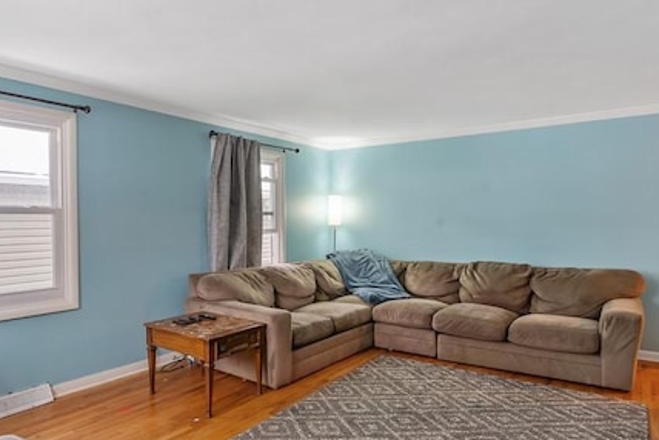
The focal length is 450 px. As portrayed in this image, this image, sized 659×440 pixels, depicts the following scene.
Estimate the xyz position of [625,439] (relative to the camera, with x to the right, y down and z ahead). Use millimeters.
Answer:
(1658, 1235, 2560)

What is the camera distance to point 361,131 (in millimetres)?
5050

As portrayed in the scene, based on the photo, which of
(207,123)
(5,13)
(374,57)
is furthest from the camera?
(207,123)

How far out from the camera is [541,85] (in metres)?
3.42

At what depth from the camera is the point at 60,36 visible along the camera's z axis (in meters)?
2.38

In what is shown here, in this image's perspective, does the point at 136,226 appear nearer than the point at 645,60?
No

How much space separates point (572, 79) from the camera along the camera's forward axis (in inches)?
129

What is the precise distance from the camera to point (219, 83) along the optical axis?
3255 mm

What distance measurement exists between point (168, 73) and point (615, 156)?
3866 millimetres

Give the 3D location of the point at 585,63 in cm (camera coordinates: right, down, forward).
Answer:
(163, -100, 296)

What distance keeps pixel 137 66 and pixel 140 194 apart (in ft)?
3.71

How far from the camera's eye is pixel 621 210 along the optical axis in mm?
4152

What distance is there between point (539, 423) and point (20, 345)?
11.1 ft

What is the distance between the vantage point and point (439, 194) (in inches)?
200

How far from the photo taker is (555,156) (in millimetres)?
4440

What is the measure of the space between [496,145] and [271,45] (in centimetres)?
299

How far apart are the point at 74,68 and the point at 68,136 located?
52cm

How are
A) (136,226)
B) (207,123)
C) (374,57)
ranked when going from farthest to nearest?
(207,123)
(136,226)
(374,57)

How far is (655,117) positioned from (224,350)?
4.06 meters

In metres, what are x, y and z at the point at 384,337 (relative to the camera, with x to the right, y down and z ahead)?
(0.52, 1.14, 4.31)

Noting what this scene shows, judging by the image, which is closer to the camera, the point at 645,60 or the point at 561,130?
the point at 645,60

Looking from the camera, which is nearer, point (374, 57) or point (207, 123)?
point (374, 57)

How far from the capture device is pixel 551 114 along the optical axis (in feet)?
14.2
